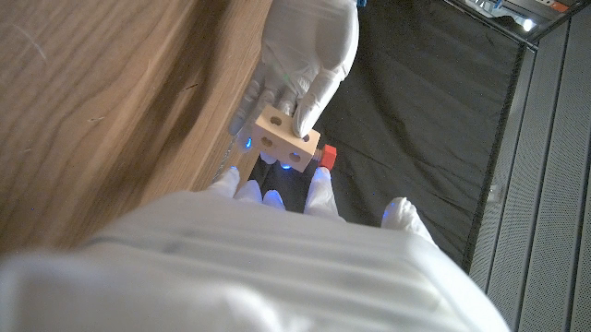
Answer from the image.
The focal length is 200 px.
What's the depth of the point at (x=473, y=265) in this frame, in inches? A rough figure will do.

52 inches

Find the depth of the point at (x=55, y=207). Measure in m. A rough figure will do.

0.17 metres

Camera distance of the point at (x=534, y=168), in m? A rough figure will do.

1.33 metres

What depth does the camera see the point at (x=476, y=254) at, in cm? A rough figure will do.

134 centimetres

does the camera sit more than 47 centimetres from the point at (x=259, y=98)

nope

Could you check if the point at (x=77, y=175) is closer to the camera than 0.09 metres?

nope

